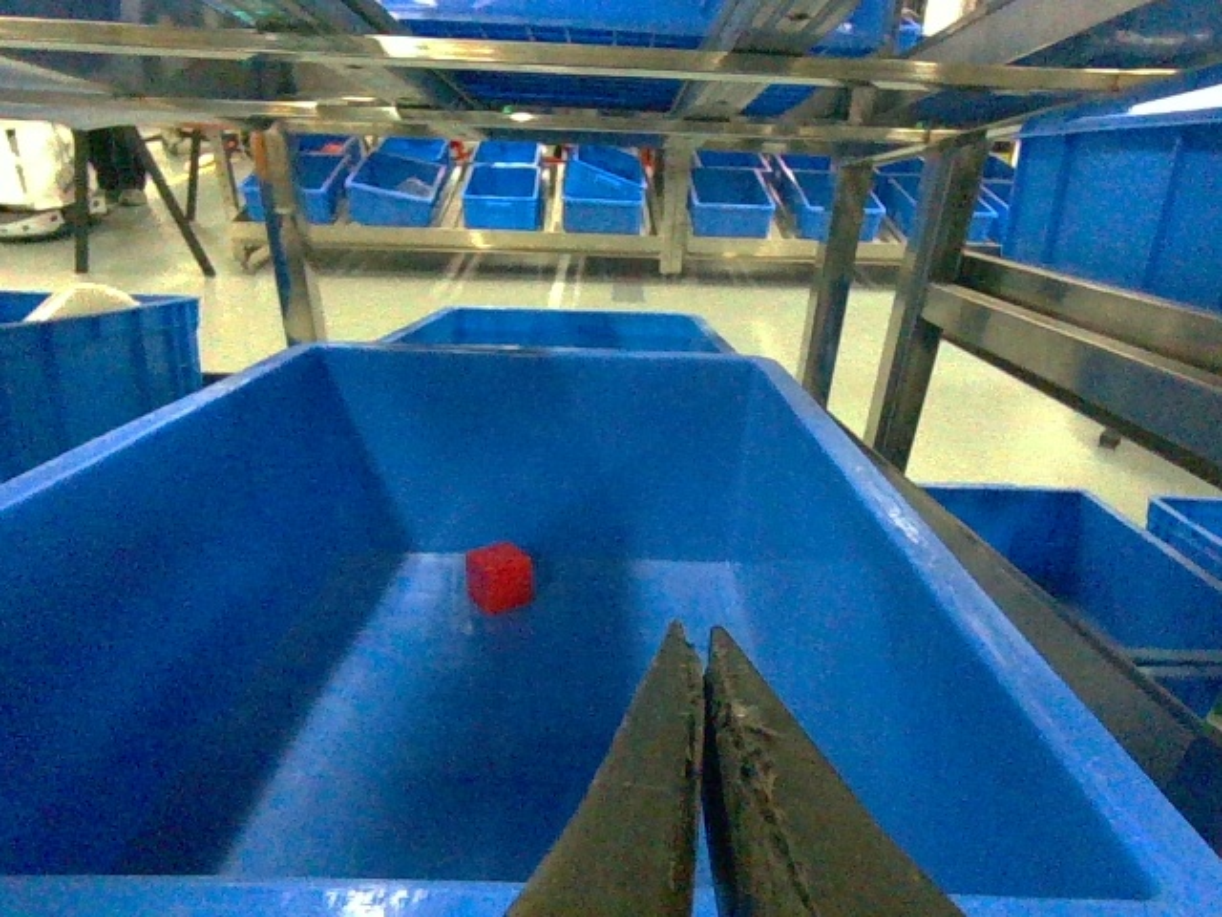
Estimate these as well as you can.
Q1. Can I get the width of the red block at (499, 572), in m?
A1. About 0.045 m.

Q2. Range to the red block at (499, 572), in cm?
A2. About 53.1 cm.

